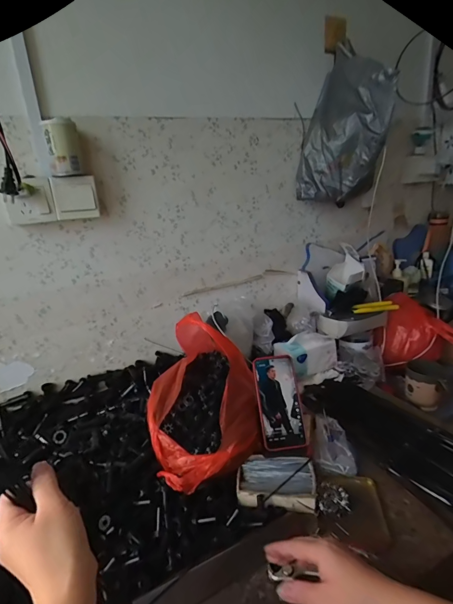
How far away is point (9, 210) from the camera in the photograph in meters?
0.661

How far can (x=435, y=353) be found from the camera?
93.9 cm

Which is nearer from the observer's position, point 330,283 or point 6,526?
point 6,526

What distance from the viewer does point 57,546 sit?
0.884 feet

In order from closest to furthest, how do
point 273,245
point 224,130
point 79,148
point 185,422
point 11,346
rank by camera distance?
1. point 185,422
2. point 79,148
3. point 11,346
4. point 224,130
5. point 273,245

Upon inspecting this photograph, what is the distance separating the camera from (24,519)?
0.285m

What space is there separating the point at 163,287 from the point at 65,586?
2.247 feet

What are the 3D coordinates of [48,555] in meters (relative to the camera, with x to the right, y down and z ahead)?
(-0.142, 0.201, 0.265)

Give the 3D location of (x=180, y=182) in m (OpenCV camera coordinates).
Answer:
(-0.116, -0.300, 0.835)

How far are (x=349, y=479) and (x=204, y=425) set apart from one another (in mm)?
270

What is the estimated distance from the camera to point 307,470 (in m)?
0.594

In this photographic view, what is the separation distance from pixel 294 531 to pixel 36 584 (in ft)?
1.238

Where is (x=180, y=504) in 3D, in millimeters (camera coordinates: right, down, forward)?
(-74, 321, 528)

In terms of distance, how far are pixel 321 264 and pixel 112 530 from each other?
3.004 feet

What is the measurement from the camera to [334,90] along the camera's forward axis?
86.7cm

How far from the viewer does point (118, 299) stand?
0.843m

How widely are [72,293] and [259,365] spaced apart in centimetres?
47.4

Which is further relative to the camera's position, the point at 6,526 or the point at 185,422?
the point at 185,422

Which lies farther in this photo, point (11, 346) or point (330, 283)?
point (330, 283)

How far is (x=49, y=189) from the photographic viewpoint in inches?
26.69

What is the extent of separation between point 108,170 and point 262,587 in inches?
31.83

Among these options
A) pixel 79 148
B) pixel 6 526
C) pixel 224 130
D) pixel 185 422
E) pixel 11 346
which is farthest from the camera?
pixel 224 130

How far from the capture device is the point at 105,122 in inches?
28.47
